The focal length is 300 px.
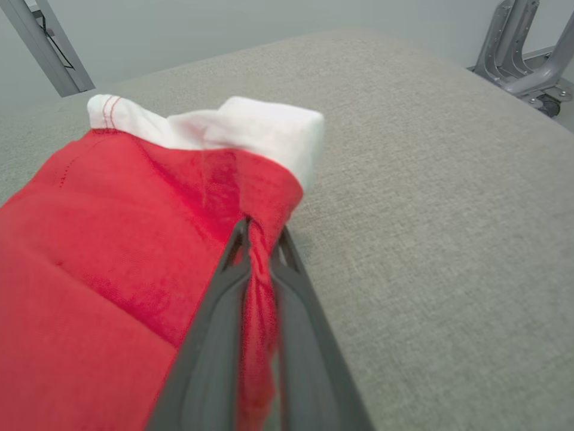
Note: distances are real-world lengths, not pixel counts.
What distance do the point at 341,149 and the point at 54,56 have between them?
62.0 centimetres

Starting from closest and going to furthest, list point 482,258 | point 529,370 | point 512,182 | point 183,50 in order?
point 529,370 → point 482,258 → point 512,182 → point 183,50

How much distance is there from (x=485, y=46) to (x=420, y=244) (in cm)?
91.6

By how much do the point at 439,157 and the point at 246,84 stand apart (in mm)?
169

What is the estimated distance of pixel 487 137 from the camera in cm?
19.3

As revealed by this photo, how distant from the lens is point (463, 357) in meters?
0.114

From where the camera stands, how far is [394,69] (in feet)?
0.858

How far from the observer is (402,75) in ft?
0.831

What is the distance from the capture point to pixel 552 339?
0.115 meters

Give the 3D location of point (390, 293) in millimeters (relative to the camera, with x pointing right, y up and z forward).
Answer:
(45, -33, 131)

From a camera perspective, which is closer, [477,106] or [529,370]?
[529,370]

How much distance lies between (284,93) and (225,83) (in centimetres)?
6.0

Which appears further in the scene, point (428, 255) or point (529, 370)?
point (428, 255)

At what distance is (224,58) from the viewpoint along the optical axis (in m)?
0.306

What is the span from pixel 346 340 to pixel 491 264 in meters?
0.075

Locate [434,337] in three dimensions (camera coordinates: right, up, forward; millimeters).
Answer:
(58, -48, 119)

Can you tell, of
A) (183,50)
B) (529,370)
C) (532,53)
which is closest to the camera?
(529,370)

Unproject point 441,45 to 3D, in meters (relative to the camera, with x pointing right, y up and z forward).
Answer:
(0.393, 0.434, 0.760)

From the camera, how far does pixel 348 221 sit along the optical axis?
155 mm

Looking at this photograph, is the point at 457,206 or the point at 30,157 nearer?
the point at 457,206

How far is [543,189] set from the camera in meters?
0.163

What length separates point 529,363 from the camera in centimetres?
11.0

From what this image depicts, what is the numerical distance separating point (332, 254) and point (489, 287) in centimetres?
6.7
